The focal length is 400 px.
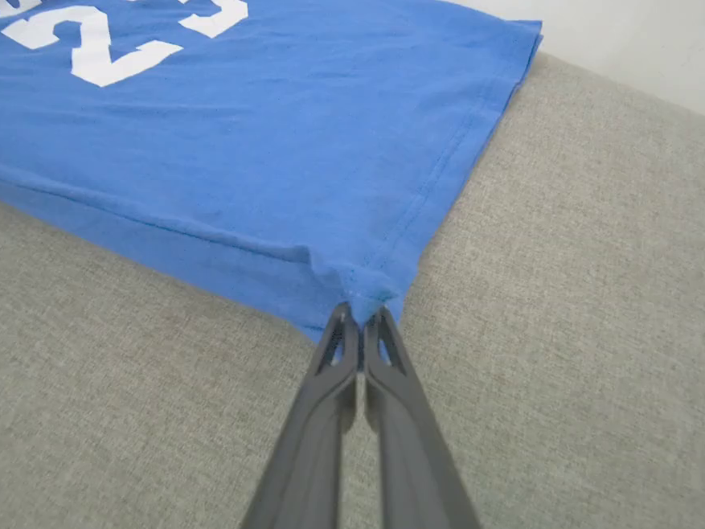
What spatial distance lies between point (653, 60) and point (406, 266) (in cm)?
36.3

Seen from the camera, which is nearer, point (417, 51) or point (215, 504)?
point (215, 504)

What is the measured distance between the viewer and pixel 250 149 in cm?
20.5

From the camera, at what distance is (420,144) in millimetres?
217

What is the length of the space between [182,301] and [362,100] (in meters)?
0.148

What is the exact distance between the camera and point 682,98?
0.365 meters

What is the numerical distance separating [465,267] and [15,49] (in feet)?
0.944

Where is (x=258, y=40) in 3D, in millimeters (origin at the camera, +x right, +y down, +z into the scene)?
(-59, -141, 248)

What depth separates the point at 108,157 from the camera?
0.194 meters

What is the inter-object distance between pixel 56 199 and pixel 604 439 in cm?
25.9

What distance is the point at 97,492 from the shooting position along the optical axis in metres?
0.142

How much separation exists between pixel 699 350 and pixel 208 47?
313 millimetres

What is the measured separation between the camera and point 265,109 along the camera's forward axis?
0.220 meters

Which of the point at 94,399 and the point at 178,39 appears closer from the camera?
the point at 94,399

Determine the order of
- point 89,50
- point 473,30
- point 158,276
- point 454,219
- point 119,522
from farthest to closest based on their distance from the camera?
point 473,30 > point 89,50 > point 454,219 > point 158,276 > point 119,522

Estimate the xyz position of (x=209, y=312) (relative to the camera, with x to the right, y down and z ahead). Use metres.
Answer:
(-0.060, 0.020, 0.168)

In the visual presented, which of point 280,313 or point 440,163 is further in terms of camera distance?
point 440,163

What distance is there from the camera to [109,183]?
18.6 centimetres

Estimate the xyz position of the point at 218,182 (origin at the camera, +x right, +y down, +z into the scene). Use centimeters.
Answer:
(-6.5, -3.9, 19.3)

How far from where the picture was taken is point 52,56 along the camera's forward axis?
0.228 metres

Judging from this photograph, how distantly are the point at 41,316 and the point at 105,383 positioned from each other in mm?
42

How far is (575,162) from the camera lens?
0.229 m

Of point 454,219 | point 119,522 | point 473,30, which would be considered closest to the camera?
point 119,522
